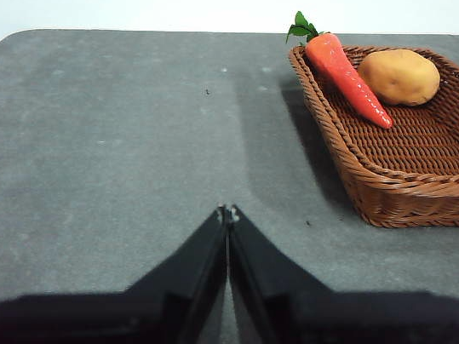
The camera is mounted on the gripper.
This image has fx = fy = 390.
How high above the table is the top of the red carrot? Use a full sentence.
The top of the red carrot is 7.9 cm above the table.
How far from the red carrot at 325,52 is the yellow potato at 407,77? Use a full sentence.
The vector from the yellow potato at 407,77 to the red carrot at 325,52 has a length of 9.4 cm.
